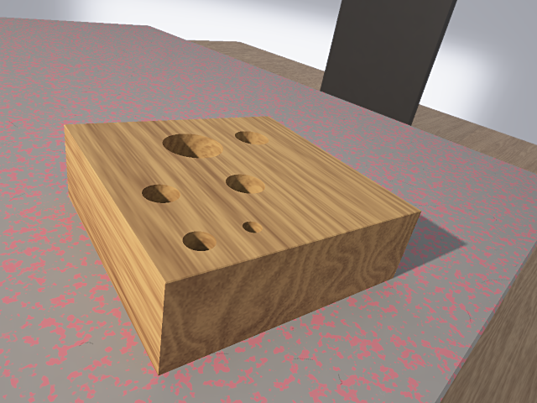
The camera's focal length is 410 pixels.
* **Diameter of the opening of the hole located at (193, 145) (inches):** 2
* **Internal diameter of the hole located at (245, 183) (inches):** 1
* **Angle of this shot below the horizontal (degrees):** 29
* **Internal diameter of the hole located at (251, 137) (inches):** 1
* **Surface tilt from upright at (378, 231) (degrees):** 0
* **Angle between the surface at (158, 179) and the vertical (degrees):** 90
